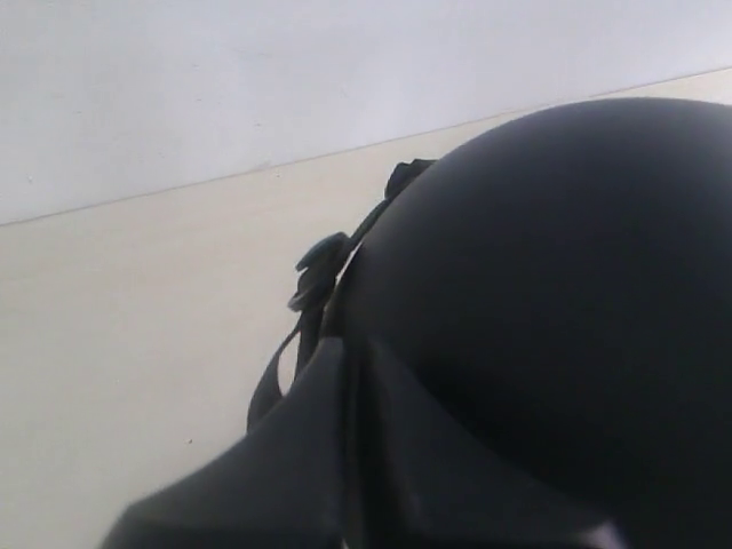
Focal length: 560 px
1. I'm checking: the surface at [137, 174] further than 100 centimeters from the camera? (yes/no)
no
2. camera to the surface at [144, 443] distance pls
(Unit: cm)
43.3
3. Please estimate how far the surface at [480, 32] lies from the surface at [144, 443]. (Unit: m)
0.533
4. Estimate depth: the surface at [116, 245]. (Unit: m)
0.533
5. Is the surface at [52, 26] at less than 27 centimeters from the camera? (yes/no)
no
